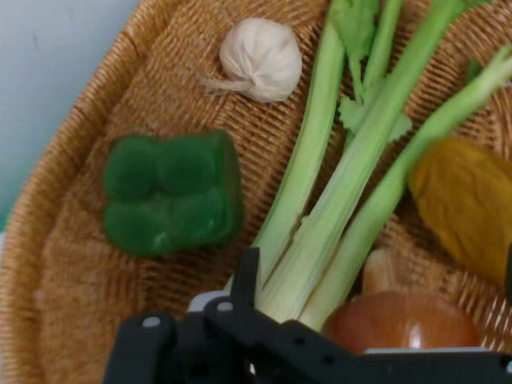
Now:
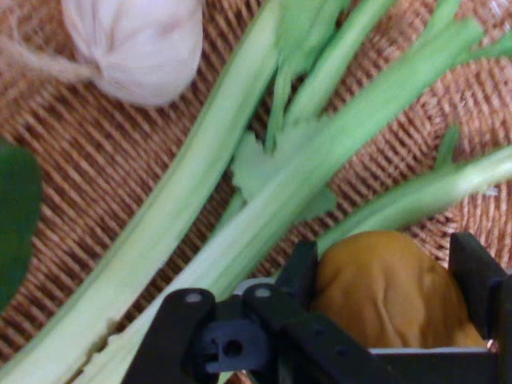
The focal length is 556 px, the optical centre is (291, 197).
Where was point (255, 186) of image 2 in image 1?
[357, 125]
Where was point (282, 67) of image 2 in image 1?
[350, 56]
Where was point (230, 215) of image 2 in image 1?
[349, 144]
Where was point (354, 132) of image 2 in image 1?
[405, 69]
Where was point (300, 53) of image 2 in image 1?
[356, 42]
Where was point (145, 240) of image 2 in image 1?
[307, 166]
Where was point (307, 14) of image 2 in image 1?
[353, 18]
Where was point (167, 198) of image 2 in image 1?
[310, 141]
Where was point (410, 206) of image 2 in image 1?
[458, 104]
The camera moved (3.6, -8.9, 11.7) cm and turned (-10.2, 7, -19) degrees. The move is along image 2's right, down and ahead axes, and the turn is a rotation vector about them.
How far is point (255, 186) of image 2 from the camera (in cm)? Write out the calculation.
Same point in image 1: (357, 125)
Lens distortion: small
With the camera's turn undone = (357, 125) rotated by (10.2, -7, 19) degrees = (328, 39)
Shift in y = 39 − 186 = -147 px
Pixels from centre = 39 − 197 = -158 px
Depth = (focal length × move down − pixels from centre × move ahead) / shift = (556 × (-8.9) − (-158) × 11.7) / (-147) = (-4948.4 − (-1848.6)) / (-147) = -3099.8 / (-147) = 21.1 cm
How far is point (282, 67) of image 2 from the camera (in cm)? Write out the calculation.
Same point in image 1: (350, 56)
Lens distortion: small
With the camera's turn undone = (350, 56) rotated by (10.2, -7, 19) degrees = (346, -34)
Shift in y = -34 − 67 = -101 px
Pixels from centre = -34 − 197 = -231 px
Depth = (focal length × move down − pixels from centre × move ahead) / shift = (556 × (-8.9) − (-231) × 11.7) / (-101) = (-4948.4 − (-2702.7)) / (-101) = -2245.7 / (-101) = 22.2 cm
